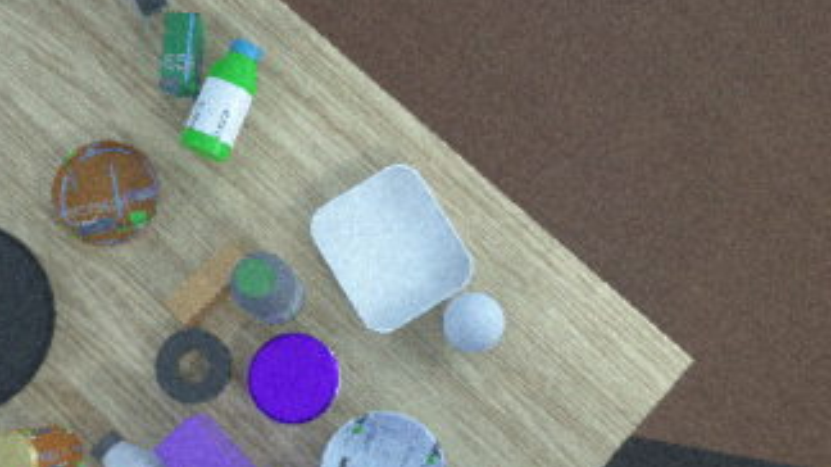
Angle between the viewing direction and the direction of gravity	9°
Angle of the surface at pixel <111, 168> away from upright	89°
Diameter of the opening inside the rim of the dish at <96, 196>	4.0 in
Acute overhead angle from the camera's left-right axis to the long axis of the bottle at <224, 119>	68°
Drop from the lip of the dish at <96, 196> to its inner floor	0.7 in
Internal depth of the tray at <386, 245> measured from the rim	1.0 in
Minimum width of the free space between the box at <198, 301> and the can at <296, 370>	2.3 in
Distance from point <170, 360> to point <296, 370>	4.8 in
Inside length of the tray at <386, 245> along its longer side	5.1 in
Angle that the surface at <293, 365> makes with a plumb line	90°
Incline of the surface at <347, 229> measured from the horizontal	0°
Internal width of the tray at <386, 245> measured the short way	4.5 in
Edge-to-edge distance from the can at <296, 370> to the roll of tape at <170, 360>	0.7 in
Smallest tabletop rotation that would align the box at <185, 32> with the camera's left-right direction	86°
